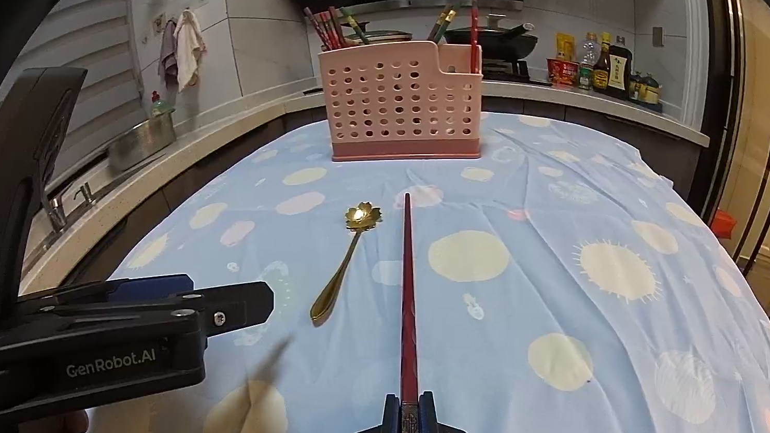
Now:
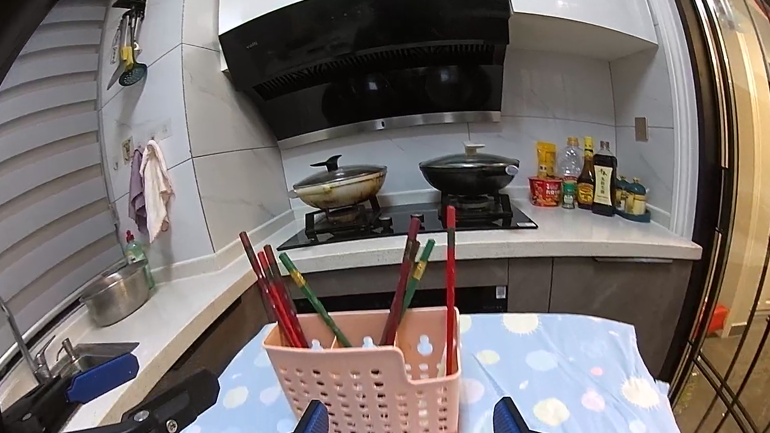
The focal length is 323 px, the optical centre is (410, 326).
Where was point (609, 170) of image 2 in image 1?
[623, 59]
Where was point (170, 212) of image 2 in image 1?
[201, 67]
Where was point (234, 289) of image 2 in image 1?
[263, 114]
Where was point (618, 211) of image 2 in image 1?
[632, 99]
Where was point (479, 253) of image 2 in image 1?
[496, 92]
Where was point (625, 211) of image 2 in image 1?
[638, 99]
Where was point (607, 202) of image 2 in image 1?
[621, 87]
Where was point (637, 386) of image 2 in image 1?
[641, 167]
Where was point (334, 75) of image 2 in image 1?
out of view
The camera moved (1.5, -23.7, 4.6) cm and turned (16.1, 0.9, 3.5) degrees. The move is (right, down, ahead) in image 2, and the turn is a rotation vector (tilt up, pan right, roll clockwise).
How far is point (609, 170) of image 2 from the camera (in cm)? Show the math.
Match in image 1: (623, 59)
Lens distortion: too large to triangulate
Depth by eye ~ 82.8 cm
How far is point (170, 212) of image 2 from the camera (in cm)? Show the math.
Match in image 1: (201, 67)
Lens distortion: too large to triangulate
Depth by eye ~ 73.1 cm
